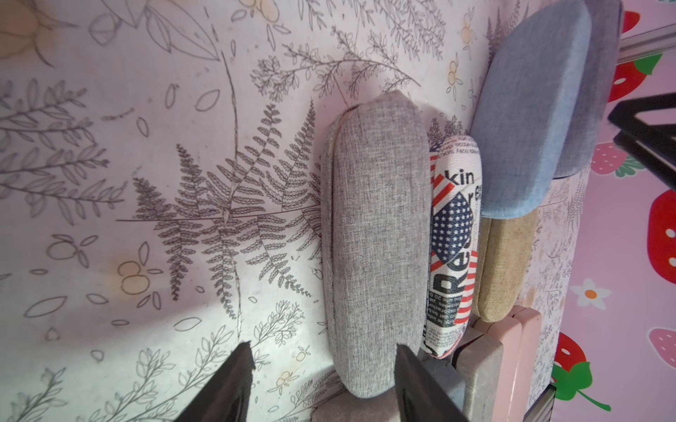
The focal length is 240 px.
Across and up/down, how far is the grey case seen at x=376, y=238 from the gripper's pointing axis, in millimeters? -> Right: 24 millimeters / up: 24 millimeters.
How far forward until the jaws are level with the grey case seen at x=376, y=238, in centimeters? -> About 4.2 centimeters.
